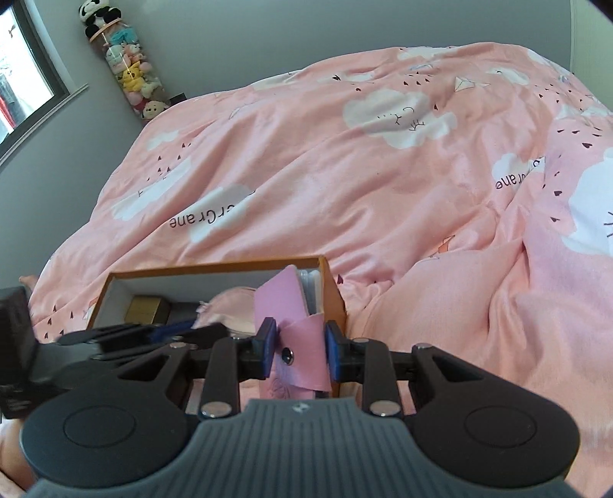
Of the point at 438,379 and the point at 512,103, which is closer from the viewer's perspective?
the point at 438,379

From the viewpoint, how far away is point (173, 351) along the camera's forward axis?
8.6cm

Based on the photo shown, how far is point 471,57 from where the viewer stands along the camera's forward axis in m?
0.563

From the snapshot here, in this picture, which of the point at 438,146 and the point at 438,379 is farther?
the point at 438,146

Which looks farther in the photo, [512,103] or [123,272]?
[512,103]

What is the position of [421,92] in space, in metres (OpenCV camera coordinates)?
(0.216, -0.299, 0.390)

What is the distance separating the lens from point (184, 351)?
87 millimetres

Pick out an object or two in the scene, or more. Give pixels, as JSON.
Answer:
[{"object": "pink notebook", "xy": [284, 303]}]

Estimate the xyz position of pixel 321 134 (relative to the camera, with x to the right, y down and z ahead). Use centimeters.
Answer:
(4.0, -20.2, 40.2)

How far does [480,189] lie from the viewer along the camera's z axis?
333mm

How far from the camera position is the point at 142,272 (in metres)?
0.291

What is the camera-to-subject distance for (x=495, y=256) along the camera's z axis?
0.727 feet

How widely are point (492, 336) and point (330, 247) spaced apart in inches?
7.99

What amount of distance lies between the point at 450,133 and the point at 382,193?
186mm

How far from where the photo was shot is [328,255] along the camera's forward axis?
328 mm

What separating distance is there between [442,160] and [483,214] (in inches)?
3.90

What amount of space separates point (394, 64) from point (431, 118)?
38.3cm

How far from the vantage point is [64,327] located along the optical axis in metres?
0.376
